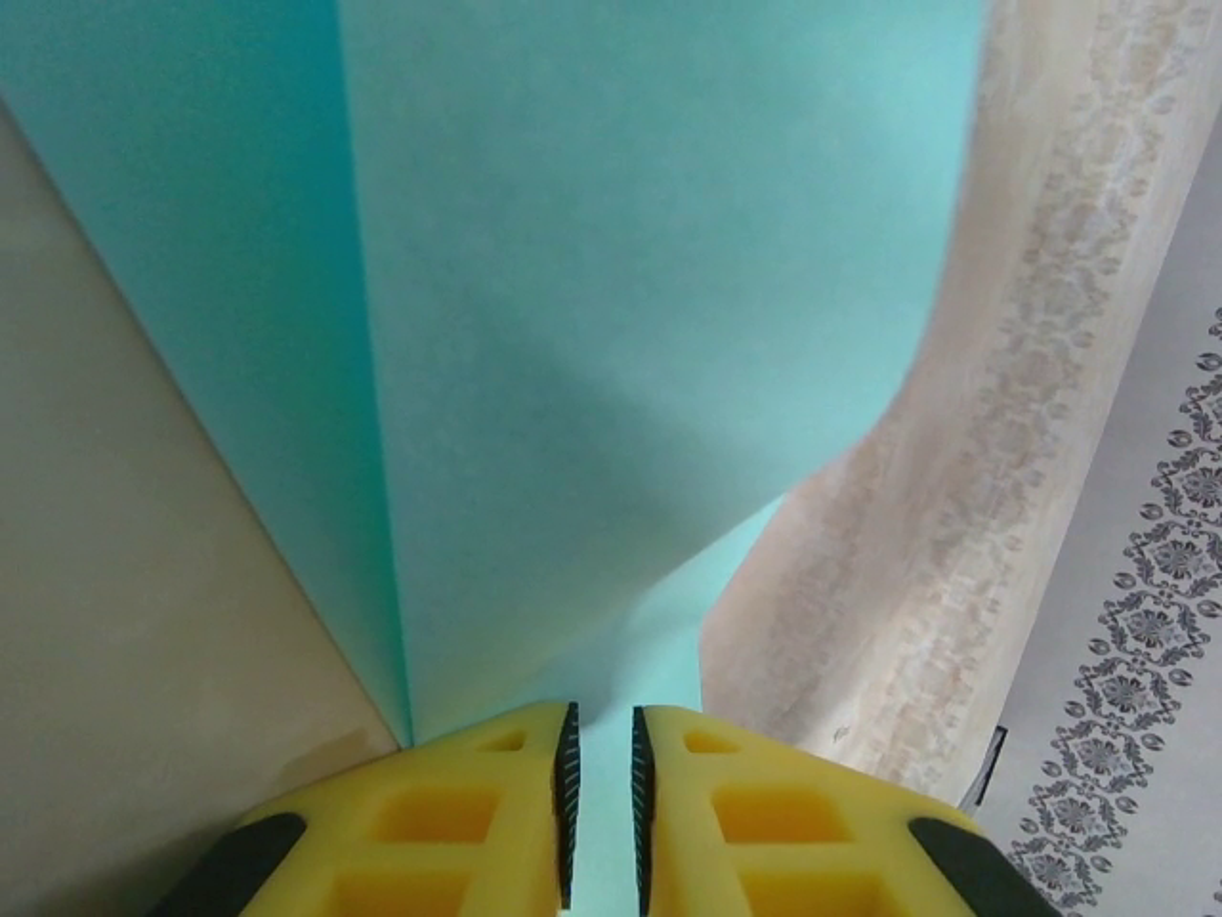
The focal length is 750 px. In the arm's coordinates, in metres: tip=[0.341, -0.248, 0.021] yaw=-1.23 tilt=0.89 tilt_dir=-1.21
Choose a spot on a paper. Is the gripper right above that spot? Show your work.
Paper: at (631, 344)
Going straight down, the gripper lands at: (571, 718)
Offset right in the image ~ 0.009 m
Offset up in the image ~ 0.048 m
Image right, in the arm's axes = (cos(yaw), sin(yaw)) = (cos(-1.23), sin(-1.23)) = (0.334, -0.942)
Image up, in the arm's axes = (-sin(yaw), cos(yaw)) = (0.942, 0.334)
Move = offset right * image right + offset up * image up = 0.009 * (0.334, -0.942) + 0.048 * (0.942, 0.334) = (0.048, 0.008) m
New position = tip + move = (0.341, -0.248) + (0.048, 0.008) = (0.389, -0.240) m
Length of the move = sqrt(0.048**2 + 0.008**2) = 0.049 m
Lined up (within 0.02 m)? 0.049 >= 0.02, so no
